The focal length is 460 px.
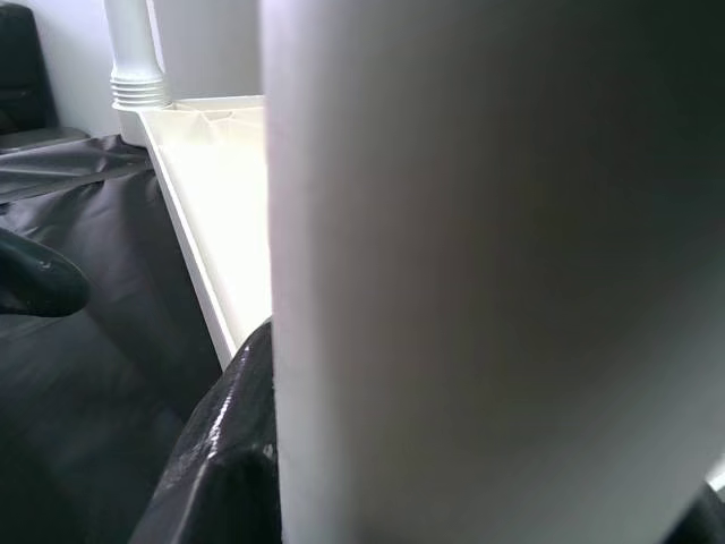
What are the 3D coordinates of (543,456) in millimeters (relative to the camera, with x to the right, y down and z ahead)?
(25, 26, 62)

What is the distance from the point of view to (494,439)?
0.061 meters

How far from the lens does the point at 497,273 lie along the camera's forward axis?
5.0 centimetres

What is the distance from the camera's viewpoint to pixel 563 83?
0.043 m

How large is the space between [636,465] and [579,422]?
1.3 cm

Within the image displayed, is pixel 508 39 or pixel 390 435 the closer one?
pixel 508 39

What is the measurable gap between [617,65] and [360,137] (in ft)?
0.080

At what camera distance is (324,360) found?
0.198 ft

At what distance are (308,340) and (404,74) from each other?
36mm

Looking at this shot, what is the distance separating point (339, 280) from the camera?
0.055 metres

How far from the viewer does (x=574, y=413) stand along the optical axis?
0.195 feet

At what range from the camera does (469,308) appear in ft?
0.174

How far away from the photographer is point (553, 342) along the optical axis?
0.180 feet

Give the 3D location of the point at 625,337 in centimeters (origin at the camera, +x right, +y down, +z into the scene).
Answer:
(3.2, 0.8, 5.5)

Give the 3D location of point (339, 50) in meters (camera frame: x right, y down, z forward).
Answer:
(-0.002, -0.018, 0.037)

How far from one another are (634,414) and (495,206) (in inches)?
1.41

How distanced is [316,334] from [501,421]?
0.087 ft

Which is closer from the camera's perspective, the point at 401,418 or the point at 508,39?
the point at 508,39

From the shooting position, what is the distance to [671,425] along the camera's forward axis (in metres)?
0.061
